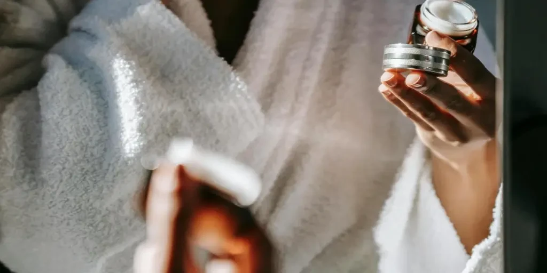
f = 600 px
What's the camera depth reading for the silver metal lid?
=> 19.6in from the camera.
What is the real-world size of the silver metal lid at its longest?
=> Around 2.2in long.
